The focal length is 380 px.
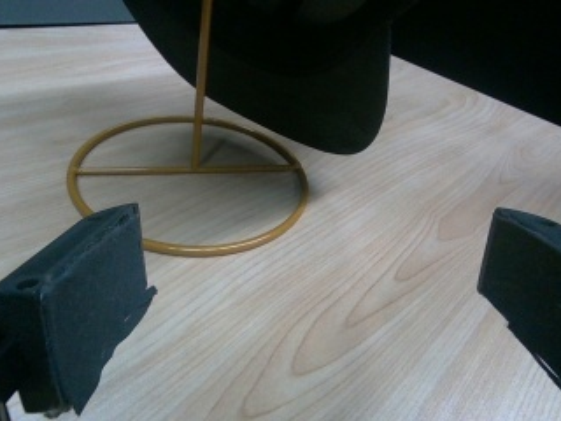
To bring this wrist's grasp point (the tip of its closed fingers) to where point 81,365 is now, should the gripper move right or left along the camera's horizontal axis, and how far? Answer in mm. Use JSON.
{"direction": "left", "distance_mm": 43}

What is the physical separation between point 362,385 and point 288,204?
12.5cm

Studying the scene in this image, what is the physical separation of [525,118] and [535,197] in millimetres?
218

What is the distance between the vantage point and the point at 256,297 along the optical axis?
0.193 meters

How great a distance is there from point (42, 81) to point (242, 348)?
313mm

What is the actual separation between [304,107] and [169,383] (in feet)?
0.527

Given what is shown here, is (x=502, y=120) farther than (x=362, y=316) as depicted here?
Yes

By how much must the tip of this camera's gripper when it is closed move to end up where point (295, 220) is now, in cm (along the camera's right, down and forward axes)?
(0.1, -0.1, 13.0)

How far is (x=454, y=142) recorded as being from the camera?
391 millimetres

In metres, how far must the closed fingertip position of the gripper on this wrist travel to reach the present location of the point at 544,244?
0.058

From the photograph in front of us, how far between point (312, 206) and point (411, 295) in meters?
0.087

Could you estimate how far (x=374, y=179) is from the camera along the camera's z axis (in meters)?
0.304

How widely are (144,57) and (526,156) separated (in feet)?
1.398

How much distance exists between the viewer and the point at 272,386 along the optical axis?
0.158 m

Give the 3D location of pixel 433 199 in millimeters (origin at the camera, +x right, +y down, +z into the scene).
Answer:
(119, -9, 297)

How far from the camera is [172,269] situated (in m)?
0.198

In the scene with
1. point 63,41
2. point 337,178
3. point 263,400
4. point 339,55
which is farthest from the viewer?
point 63,41

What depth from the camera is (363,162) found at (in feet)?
1.062

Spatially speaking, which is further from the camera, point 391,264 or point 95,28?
point 95,28

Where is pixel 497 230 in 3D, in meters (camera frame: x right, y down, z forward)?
(0.050, 0.005, 0.089)

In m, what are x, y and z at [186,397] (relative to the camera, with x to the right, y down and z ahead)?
(-0.037, 0.074, 0.149)

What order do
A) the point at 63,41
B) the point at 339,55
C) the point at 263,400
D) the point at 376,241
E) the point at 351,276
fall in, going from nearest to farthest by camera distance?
the point at 263,400
the point at 339,55
the point at 351,276
the point at 376,241
the point at 63,41

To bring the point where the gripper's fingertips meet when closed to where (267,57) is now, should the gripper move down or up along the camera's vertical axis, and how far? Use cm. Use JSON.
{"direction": "up", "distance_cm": 9.0}

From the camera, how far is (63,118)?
0.295 metres

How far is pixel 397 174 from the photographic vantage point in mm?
318

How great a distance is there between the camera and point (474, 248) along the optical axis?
10.09 inches

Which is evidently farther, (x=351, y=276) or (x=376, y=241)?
(x=376, y=241)
